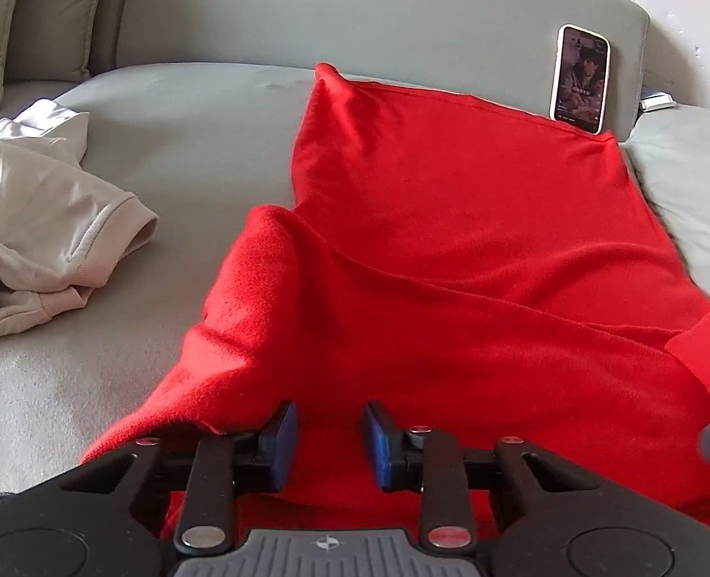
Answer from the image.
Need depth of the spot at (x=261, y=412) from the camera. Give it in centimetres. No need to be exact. I'd say 12 cm.
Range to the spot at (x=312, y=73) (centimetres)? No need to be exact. I'd say 49 cm.
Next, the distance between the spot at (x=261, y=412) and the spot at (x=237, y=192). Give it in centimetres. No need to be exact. Close to 21 cm.
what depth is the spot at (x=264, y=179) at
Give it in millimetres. It's about 304 mm away.
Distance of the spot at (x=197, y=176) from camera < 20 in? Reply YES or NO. YES.
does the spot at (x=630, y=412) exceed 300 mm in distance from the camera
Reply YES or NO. NO.
